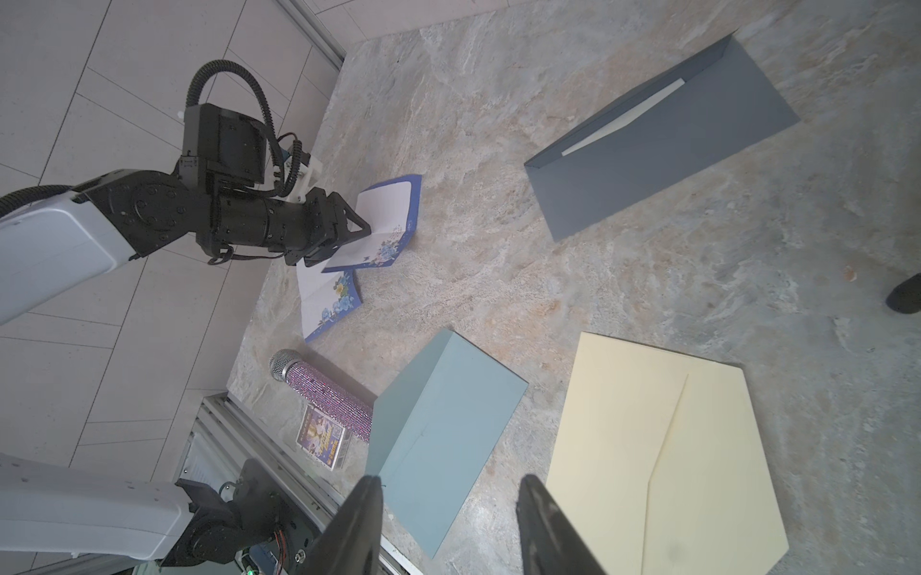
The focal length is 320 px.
To grasp the dark grey envelope at <727, 109>, the gripper must open about 11.1 cm.
In camera coordinates, the dark grey envelope at <727, 109> has a depth of 31.6 cm.
The camera sees the paper at <660, 488> at a depth of 28.2 cm.
Going straight from the paper at <660, 488> to the dark grey envelope at <727, 109> covers 34.2 cm.
